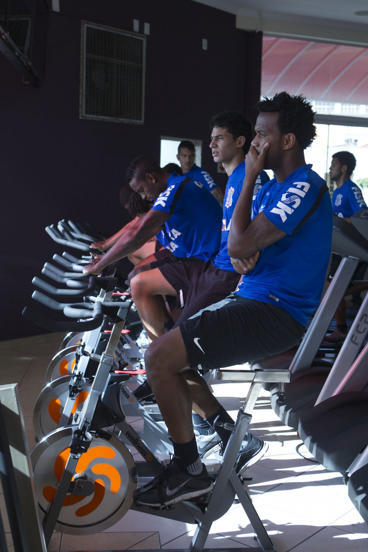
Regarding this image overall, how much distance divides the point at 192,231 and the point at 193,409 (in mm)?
1191

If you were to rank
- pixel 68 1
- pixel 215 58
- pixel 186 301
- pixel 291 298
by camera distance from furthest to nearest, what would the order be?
pixel 215 58, pixel 68 1, pixel 186 301, pixel 291 298

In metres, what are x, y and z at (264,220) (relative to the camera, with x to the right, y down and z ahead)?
(0.27, -0.19, 1.69)

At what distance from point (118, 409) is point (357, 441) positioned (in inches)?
44.2

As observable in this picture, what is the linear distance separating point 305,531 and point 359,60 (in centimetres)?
751

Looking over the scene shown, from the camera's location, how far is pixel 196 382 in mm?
2205

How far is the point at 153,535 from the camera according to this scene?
2010 mm

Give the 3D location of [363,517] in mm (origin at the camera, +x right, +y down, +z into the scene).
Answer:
(659, 885, 1823)

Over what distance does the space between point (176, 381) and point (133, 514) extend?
84 cm

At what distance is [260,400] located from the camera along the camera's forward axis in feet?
12.1

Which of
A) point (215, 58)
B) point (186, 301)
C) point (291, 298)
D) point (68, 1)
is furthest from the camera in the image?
point (215, 58)

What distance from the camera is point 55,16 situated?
5.05 metres

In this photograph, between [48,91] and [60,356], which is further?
[48,91]

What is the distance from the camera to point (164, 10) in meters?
5.89

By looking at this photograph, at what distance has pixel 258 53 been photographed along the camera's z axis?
22.4 feet

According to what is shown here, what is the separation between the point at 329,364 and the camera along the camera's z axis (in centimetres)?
351

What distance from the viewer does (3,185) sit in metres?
4.86

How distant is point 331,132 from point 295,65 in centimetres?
113

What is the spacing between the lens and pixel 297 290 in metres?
1.75

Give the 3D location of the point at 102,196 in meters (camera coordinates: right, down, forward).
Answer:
(-0.92, -0.90, 5.63)

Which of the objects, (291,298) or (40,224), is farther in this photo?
(40,224)

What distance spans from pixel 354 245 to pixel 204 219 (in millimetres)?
894

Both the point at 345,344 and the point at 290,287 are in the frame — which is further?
the point at 345,344
